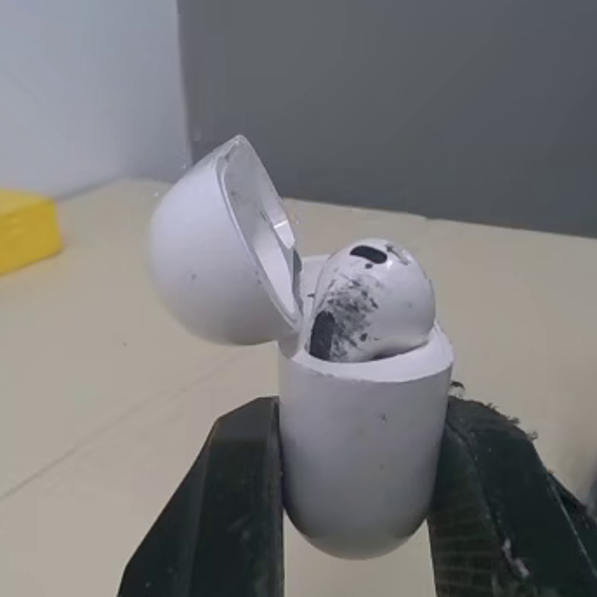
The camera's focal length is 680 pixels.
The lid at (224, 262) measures 17 mm across.
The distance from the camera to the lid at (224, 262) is 68 mm.
